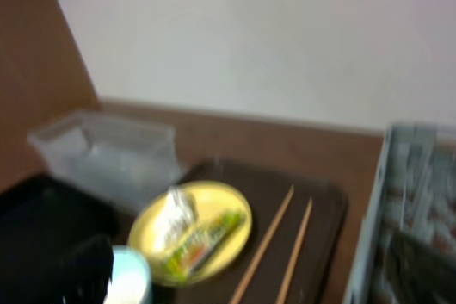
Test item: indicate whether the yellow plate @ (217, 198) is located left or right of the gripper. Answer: Left!
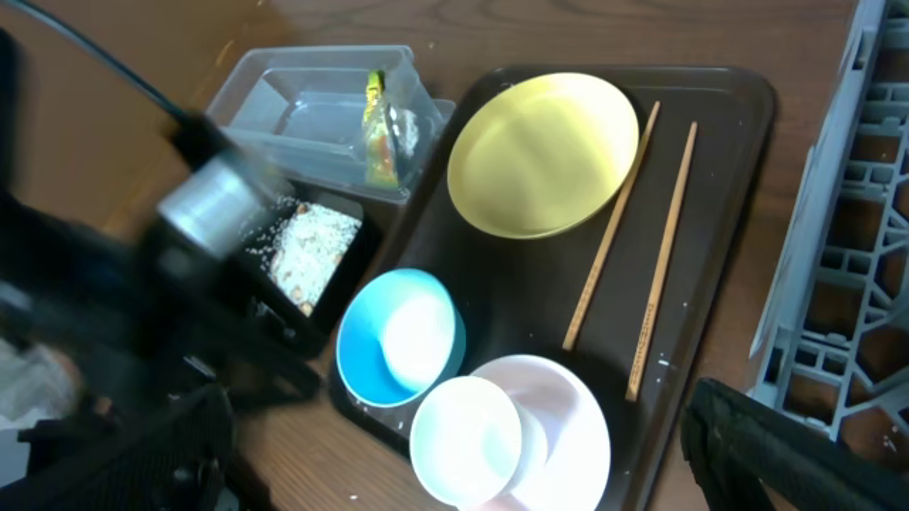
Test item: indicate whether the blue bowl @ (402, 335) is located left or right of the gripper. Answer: Left!
